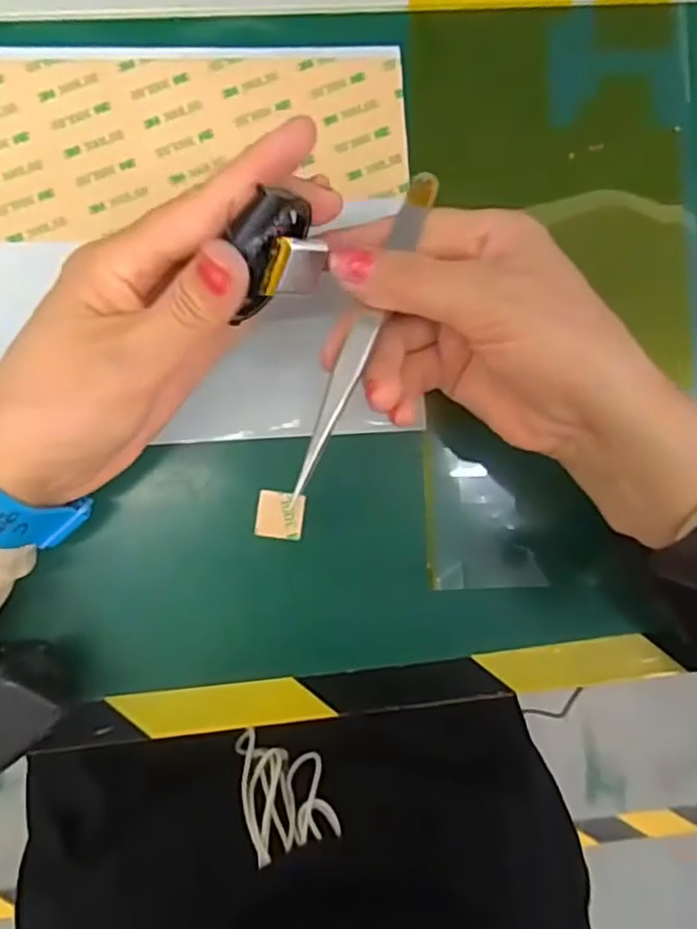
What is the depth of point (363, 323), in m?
0.244
